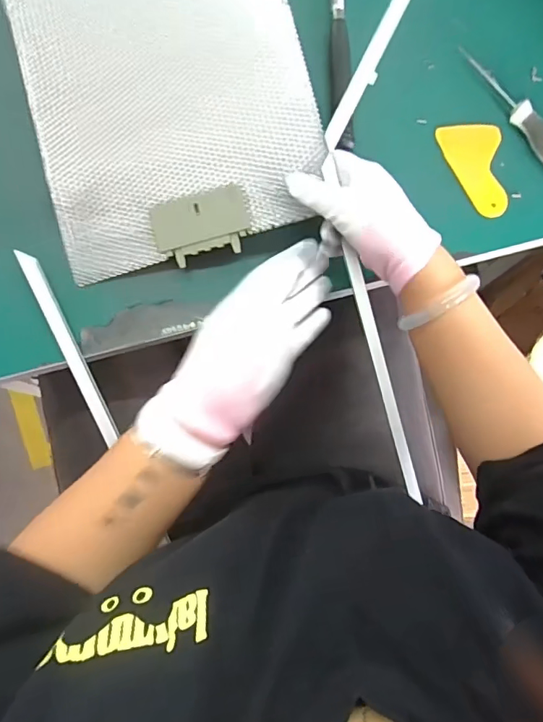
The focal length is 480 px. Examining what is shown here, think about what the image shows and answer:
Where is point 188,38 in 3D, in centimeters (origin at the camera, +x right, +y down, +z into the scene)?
(-7.4, -29.5, 48.3)

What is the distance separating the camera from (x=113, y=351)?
1.510 ft

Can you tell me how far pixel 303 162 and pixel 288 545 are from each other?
325 millimetres

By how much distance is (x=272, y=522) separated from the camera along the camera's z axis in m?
0.320

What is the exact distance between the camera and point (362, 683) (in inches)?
8.61

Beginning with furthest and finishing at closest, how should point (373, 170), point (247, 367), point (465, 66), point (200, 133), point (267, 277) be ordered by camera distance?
1. point (465, 66)
2. point (200, 133)
3. point (373, 170)
4. point (267, 277)
5. point (247, 367)

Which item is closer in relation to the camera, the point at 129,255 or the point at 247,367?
the point at 247,367

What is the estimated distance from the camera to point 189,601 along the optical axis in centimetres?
26.0

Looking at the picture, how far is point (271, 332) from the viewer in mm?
386

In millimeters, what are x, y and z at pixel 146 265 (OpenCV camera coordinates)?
(-112, -85, 458)

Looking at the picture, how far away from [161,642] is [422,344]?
1.018 ft

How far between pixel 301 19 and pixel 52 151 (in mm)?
282

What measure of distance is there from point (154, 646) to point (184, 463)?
0.421 feet

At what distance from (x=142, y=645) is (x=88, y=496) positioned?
0.452ft

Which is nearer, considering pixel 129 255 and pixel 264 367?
pixel 264 367

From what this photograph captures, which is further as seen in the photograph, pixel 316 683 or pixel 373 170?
pixel 373 170

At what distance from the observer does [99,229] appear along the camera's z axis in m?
0.465

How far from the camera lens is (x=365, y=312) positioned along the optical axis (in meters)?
0.442

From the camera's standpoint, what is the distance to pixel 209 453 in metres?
0.348

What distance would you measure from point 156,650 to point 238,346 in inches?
7.68

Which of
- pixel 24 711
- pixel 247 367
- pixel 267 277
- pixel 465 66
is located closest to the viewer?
pixel 24 711

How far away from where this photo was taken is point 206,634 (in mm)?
238

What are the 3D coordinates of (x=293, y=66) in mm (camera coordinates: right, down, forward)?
(22, -259, 452)
